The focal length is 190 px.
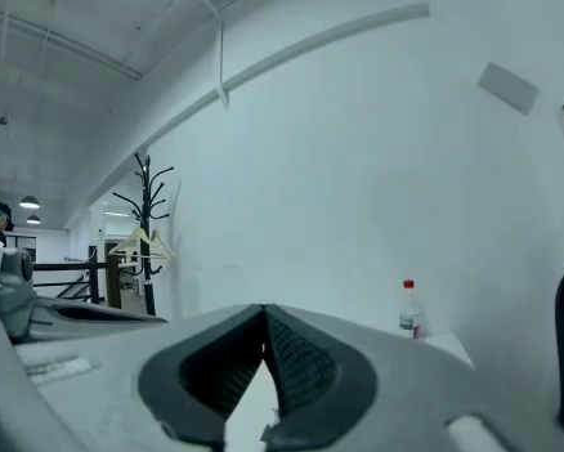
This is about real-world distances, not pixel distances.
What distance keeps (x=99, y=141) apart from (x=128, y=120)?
174.1 centimetres

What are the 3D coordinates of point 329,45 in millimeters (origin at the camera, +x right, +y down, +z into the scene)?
(282, -968, 791)

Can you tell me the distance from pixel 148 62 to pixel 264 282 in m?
3.036

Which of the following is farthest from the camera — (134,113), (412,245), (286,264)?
(134,113)

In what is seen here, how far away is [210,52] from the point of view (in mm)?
1168

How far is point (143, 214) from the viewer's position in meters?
1.032

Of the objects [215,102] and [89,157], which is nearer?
[215,102]

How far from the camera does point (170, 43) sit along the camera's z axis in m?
1.494

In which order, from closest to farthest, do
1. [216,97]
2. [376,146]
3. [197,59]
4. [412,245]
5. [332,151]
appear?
[412,245] < [376,146] < [332,151] < [216,97] < [197,59]

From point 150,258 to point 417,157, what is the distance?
4.701ft

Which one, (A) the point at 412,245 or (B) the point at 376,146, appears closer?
(A) the point at 412,245

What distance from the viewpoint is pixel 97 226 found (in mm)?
3640

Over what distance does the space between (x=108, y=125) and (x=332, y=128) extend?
154.04 inches

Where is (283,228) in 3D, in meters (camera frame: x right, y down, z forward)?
(0.009, 0.012, 0.880)

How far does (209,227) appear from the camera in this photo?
3.642ft

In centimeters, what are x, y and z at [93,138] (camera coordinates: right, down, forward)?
(-437.5, -194.0, 302.4)

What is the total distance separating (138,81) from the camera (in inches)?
75.77

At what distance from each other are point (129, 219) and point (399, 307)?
5.429m

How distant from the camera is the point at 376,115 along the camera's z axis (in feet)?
2.304

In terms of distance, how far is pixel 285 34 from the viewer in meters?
0.846

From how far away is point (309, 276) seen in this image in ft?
2.680

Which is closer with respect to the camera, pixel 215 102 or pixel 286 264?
pixel 286 264

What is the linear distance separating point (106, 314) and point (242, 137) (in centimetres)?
107.5
